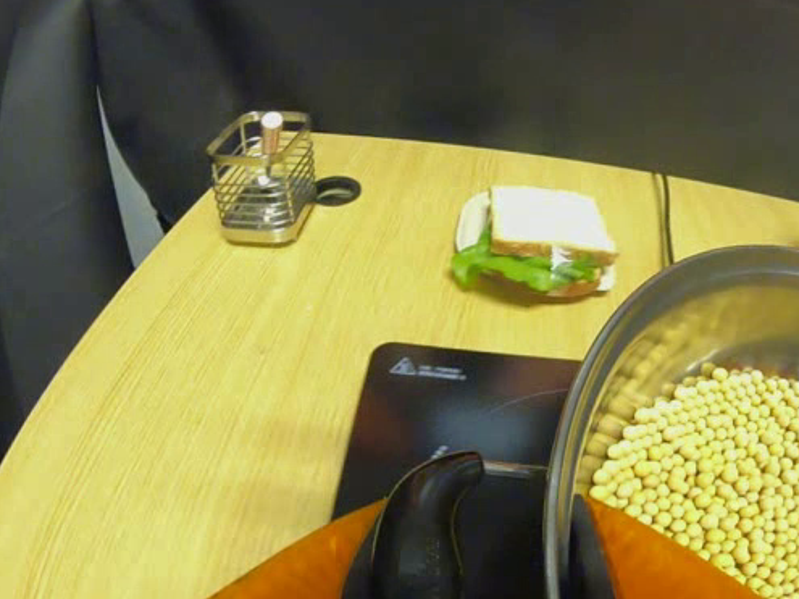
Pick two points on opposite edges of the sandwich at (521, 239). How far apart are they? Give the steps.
True size ≈ 14.7 cm
Opposite edges: (458, 232), (616, 250)
Size in the image = √((616 − 458)² + (250 − 232)²) = 159 px
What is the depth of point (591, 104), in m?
0.632
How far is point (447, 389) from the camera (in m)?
0.292
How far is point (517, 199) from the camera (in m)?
0.481
